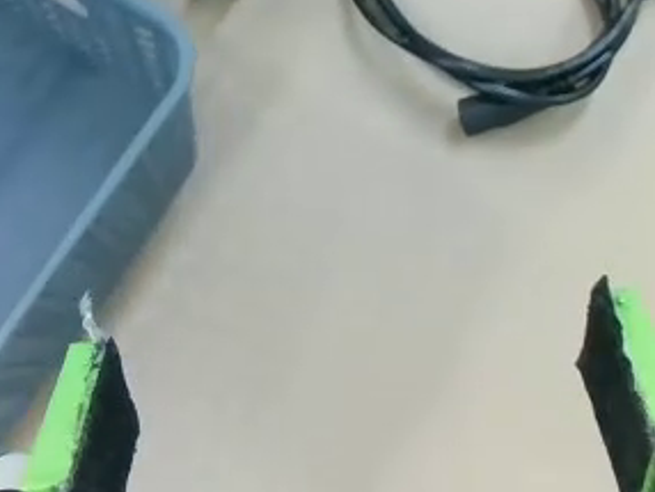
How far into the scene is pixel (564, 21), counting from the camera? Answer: I'd estimate 43.6 cm.
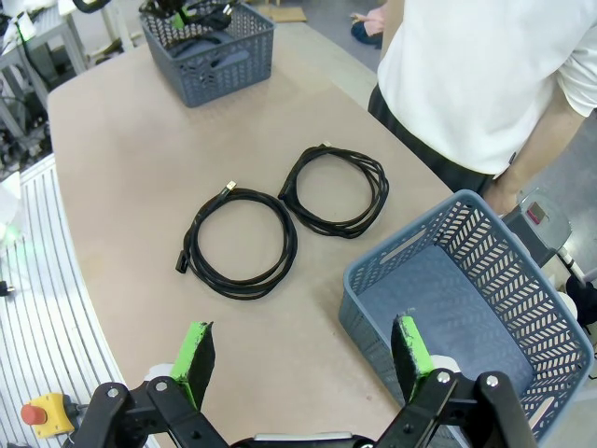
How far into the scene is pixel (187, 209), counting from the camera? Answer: I'd estimate 51.5 cm.
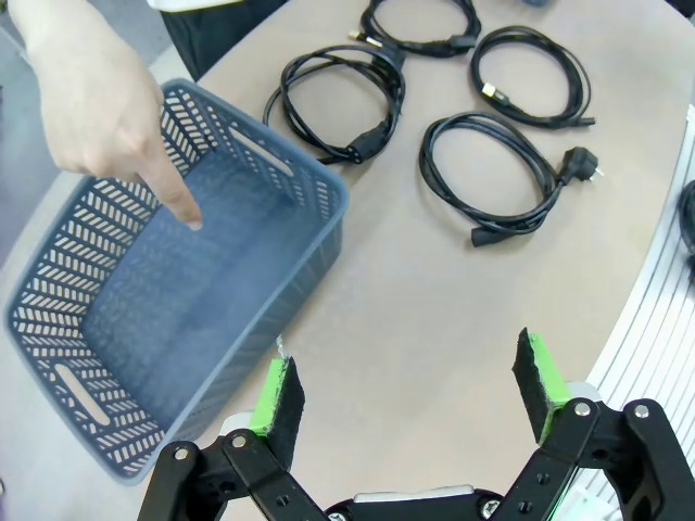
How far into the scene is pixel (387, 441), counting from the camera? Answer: I'd estimate 36.5 cm.
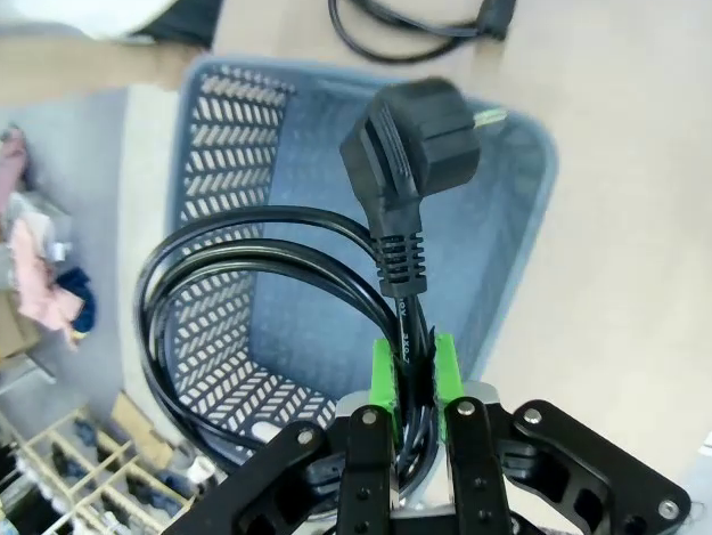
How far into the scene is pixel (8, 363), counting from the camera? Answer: I'd estimate 236.0 cm.
